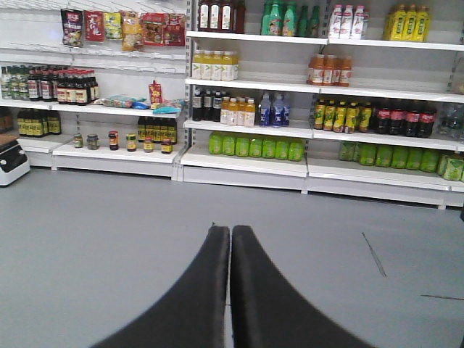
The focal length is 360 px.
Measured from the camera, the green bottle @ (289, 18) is 221 cm away.
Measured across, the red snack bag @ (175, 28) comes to 15 cm.
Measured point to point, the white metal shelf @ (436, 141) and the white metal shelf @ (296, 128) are 89 cm apart.
